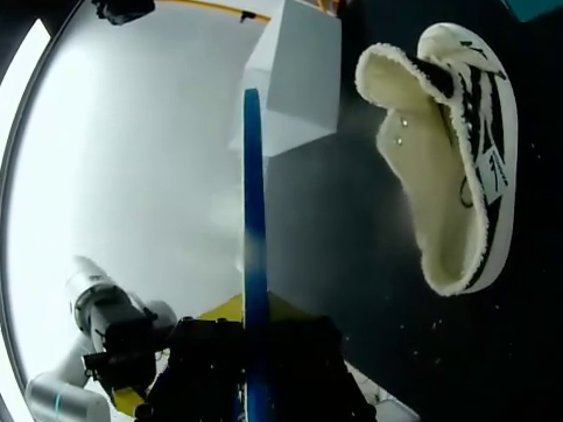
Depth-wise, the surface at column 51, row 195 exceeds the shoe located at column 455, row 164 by 966 mm.
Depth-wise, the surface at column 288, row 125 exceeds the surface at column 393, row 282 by 188 mm.
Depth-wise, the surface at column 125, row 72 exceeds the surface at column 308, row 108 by 894 mm.
